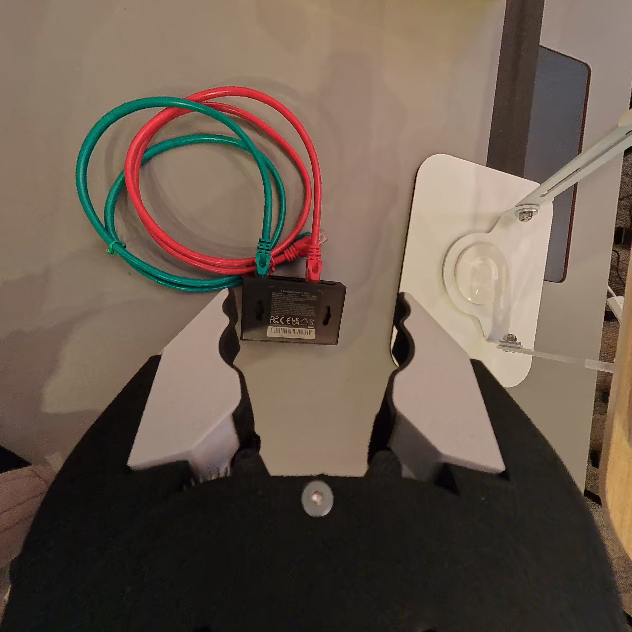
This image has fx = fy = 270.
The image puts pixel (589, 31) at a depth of 30.6 cm.
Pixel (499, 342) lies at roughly 26.5 cm from the camera.
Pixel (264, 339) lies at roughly 22.1 cm from the camera.
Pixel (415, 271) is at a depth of 26.6 cm.
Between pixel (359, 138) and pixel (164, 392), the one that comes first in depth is pixel (164, 392).
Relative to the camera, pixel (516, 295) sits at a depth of 28.8 cm.
